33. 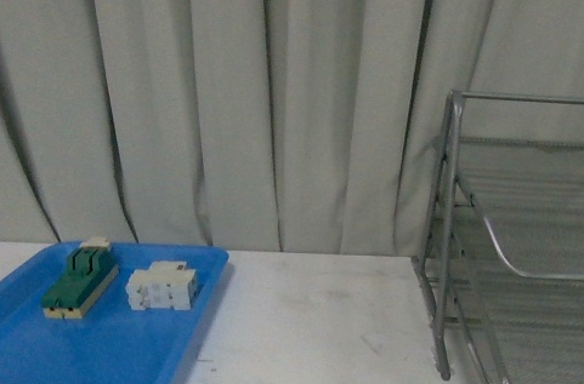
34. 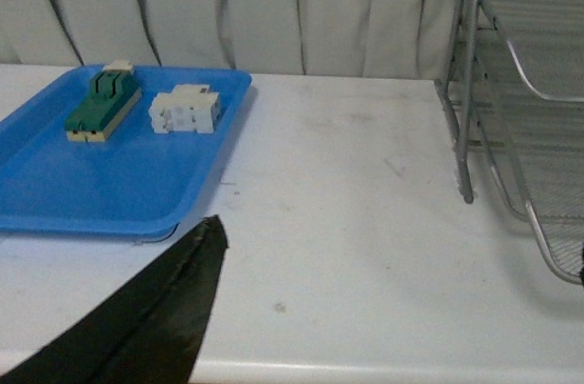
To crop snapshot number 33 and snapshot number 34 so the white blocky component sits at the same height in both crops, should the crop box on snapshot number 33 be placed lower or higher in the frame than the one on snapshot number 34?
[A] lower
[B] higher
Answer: A
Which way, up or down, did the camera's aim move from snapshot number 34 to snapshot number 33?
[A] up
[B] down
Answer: A
